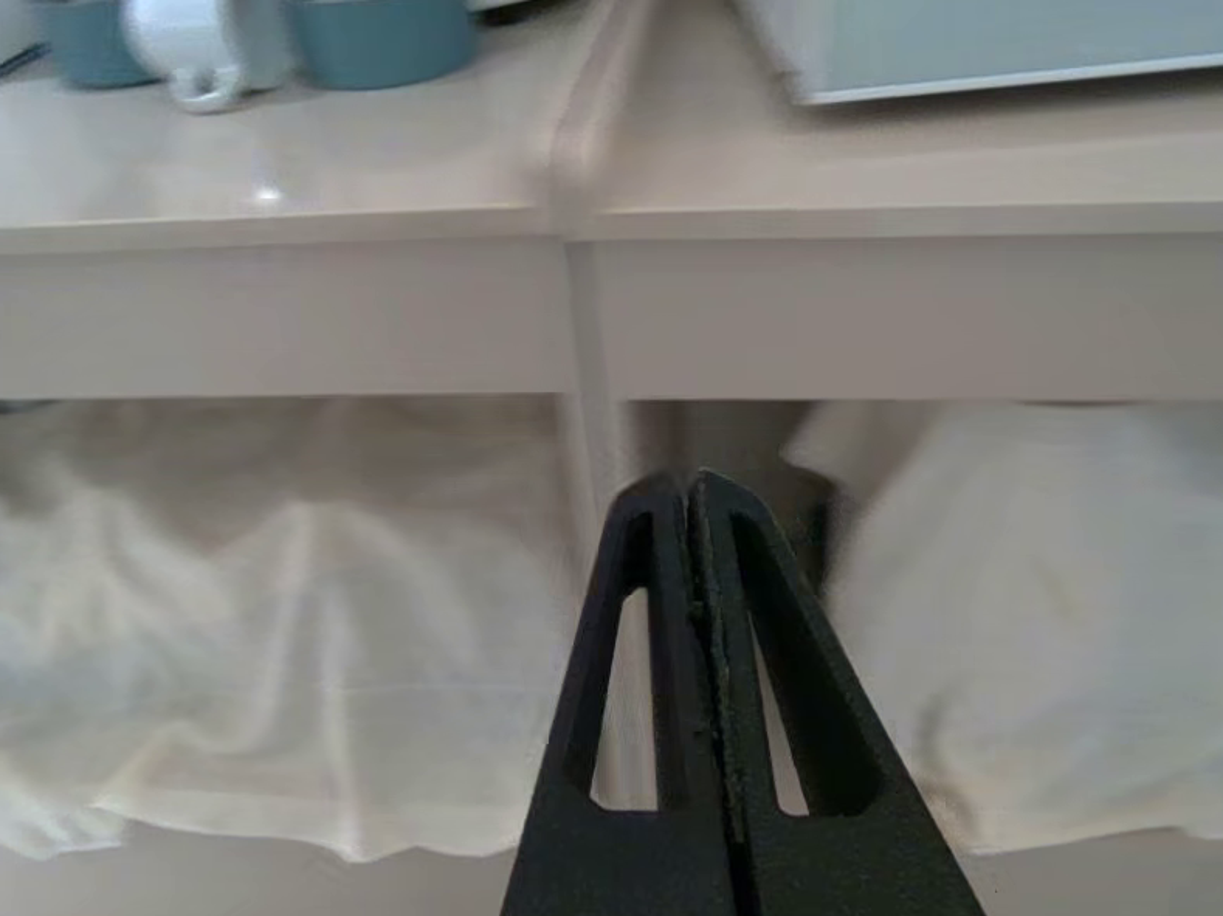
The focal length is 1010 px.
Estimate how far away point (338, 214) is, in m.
0.467
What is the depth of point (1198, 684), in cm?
69.0
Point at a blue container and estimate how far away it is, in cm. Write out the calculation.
Position in the image: (374, 56)
Edges: (298, 44), (476, 44)
Size in the image = 476 - 298 = 178 px
Physical size: about 10.7 cm
Distance = focal length * physical size / size in the image = 1010 * 10.7 / 178 = 60.7 cm
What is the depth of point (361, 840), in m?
0.802
